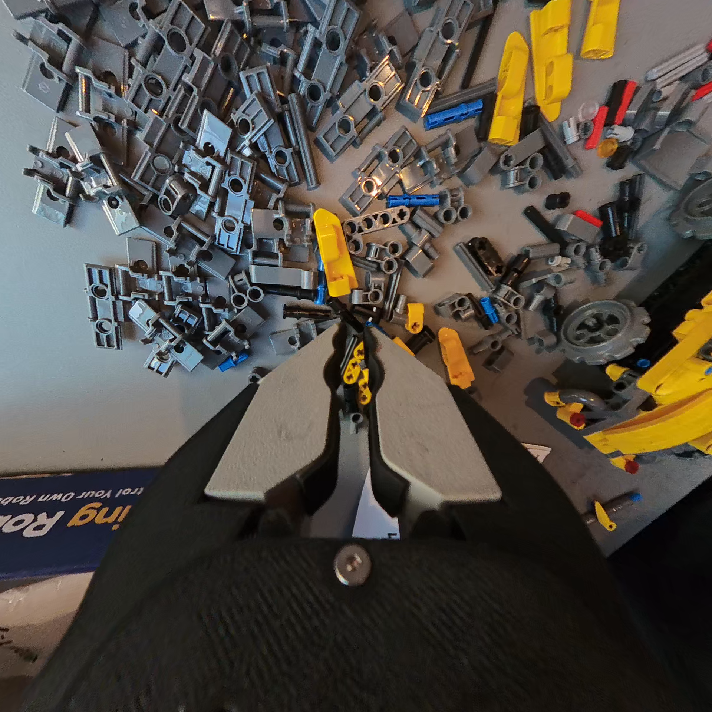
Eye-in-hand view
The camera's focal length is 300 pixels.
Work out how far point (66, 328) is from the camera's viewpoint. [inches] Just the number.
5.5
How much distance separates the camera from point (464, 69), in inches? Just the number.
5.0
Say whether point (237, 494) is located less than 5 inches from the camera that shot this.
yes
